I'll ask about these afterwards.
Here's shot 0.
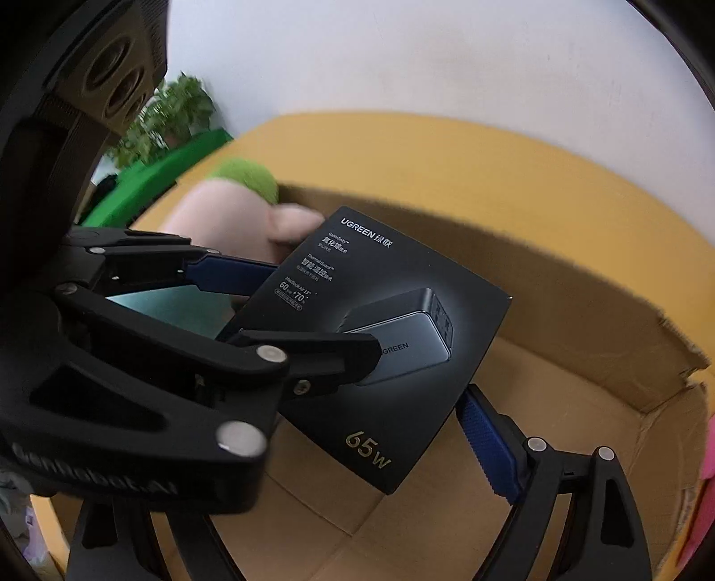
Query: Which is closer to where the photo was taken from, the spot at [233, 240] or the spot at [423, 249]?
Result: Of the spot at [233, 240] and the spot at [423, 249], nearest the camera position is the spot at [423, 249].
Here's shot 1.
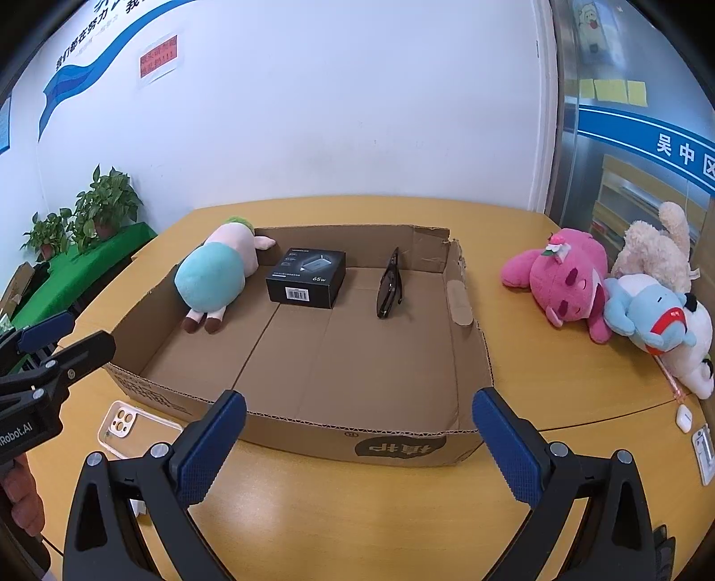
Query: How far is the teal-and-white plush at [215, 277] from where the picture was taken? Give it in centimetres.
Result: The teal-and-white plush at [215, 277] sits 34.9cm from the camera.
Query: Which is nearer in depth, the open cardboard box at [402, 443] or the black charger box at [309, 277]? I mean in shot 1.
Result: Between the black charger box at [309, 277] and the open cardboard box at [402, 443], the nearer to the camera turns out to be the open cardboard box.
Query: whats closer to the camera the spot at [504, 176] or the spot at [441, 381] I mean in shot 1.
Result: Of the two, the spot at [504, 176] and the spot at [441, 381], the one nearest the camera is the spot at [441, 381].
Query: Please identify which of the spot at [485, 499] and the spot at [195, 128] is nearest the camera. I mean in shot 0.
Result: Of the spot at [195, 128] and the spot at [485, 499], the one nearer the lens is the spot at [485, 499].
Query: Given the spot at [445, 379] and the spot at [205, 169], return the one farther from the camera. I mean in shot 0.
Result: Out of the spot at [445, 379] and the spot at [205, 169], the one further from the camera is the spot at [205, 169].
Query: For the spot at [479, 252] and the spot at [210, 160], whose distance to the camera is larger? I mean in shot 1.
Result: Between the spot at [479, 252] and the spot at [210, 160], the one lying at greater depth is the spot at [210, 160].
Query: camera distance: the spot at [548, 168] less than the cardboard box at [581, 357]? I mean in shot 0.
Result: No
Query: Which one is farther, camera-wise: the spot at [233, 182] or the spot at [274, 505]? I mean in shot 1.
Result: Between the spot at [233, 182] and the spot at [274, 505], the object deeper in the scene is the spot at [233, 182].
